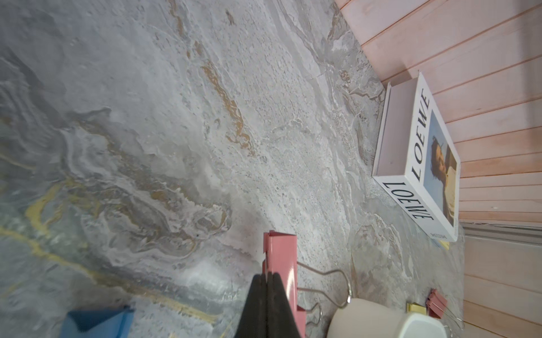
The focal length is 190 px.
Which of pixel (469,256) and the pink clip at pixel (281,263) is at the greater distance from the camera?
pixel (469,256)

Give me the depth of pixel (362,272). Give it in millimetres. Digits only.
238

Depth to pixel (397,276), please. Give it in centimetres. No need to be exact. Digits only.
29

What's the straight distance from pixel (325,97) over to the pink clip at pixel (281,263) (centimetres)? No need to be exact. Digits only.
18

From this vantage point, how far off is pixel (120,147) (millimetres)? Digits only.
106

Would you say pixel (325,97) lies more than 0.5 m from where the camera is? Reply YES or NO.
NO

